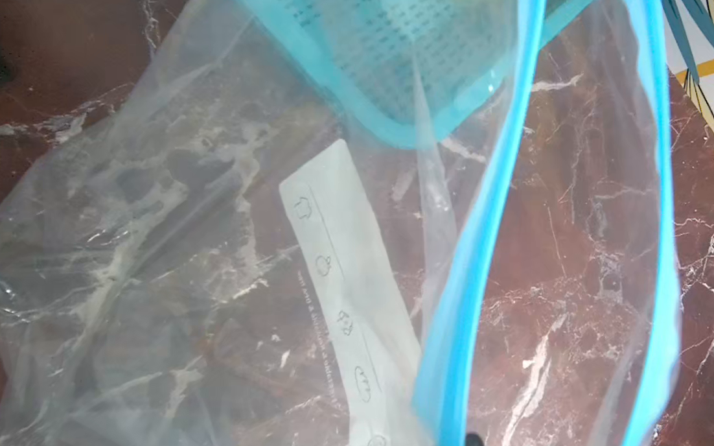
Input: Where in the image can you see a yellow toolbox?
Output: yellow toolbox not found
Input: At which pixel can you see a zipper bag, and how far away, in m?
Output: (240, 255), 0.320 m
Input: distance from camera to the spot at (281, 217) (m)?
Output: 0.328
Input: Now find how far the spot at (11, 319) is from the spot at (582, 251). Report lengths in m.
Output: 0.394
